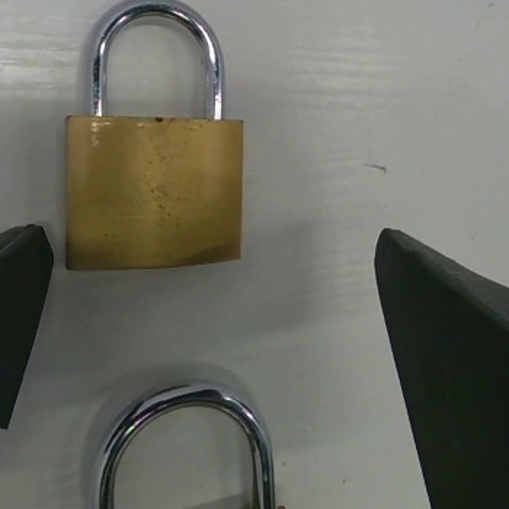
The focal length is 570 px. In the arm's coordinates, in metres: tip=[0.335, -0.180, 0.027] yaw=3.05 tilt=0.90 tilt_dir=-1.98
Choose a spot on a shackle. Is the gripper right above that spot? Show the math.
Shackle: at (144, 6)
Going straight down, the gripper lands at: (202, 234)
Error right in the image: about -0.014 m
Error up in the image: about 0.062 m
Image right, in the arm's axes = (cos(yaw), sin(yaw)) = (cos(3.05), sin(3.05)) = (-0.996, 0.091)
Image up, in the arm's axes = (-sin(yaw), cos(yaw)) = (-0.091, -0.996)
Move = error right * image right + error up * image up = -0.014 * (-0.996, 0.091) + 0.062 * (-0.091, -0.996) = (0.008, -0.063) m
Target = tip + move = (0.335, -0.180) + (0.008, -0.063) = (0.343, -0.243) m
Length of the move = sqrt(0.008^2 + (-0.063)^2) = 0.064 m
Lined up (within 0.02 m)? 0.064 >= 0.02, so no
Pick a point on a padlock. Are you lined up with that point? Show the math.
Padlock: at (154, 183)
Going straight down, the gripper lands at: (202, 234)
Error right in the image: about -0.013 m
Error up in the image: about 0.014 m
Image right, in the arm's axes = (cos(yaw), sin(yaw)) = (cos(3.05), sin(3.05)) = (-0.996, 0.091)
Image up, in the arm's axes = (-sin(yaw), cos(yaw)) = (-0.091, -0.996)
Move = error right * image right + error up * image up = -0.013 * (-0.996, 0.091) + 0.014 * (-0.091, -0.996) = (0.012, -0.015) m
Target = tip + move = (0.335, -0.180) + (0.012, -0.015) = (0.347, -0.195) m
Length of the move = sqrt(0.012^2 + (-0.015)^2) = 0.019 m
Lined up (within 0.02 m)? 0.019 < 0.02, so yes
